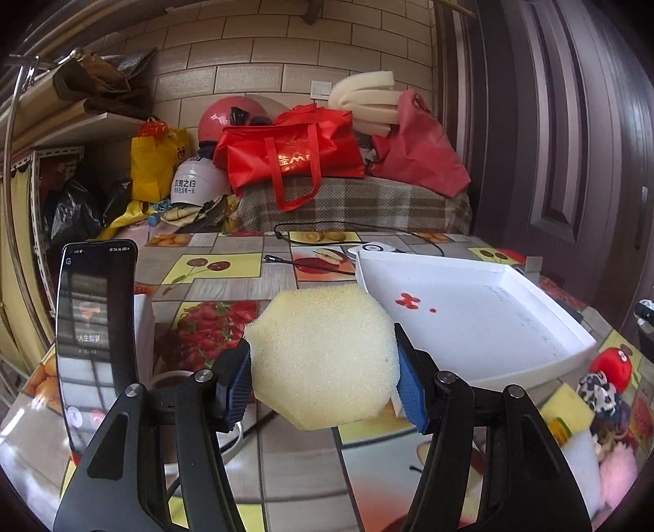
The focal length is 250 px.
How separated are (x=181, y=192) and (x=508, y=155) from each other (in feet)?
3.727

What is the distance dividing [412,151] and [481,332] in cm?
57.9

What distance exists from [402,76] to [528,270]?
3.249 ft

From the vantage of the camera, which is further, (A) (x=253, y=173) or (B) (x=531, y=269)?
(A) (x=253, y=173)

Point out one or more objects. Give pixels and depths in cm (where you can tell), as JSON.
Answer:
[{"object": "red plush", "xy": [611, 364]}, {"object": "leopard-print scrunchie", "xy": [599, 393]}, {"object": "white tray", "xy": [563, 339]}, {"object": "phone", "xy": [95, 339]}, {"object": "black cable", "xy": [317, 267]}, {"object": "fruit-patterned table", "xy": [285, 462], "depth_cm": 12.8}]

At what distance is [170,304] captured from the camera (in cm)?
28.2

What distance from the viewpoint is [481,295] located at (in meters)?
0.353

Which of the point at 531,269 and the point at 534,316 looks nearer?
the point at 534,316

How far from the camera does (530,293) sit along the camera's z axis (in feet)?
1.052

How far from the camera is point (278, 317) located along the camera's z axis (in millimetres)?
110

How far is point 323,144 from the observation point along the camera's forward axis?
23.79 inches

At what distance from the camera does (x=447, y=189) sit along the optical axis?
664mm

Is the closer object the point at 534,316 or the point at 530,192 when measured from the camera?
the point at 534,316

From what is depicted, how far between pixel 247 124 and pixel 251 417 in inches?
29.79

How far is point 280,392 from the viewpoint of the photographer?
89mm

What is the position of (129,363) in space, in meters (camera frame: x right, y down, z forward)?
(-0.125, 0.061, 0.118)

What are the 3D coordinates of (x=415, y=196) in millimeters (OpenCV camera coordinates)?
(270, -211, 694)

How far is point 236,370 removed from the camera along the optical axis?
0.255ft
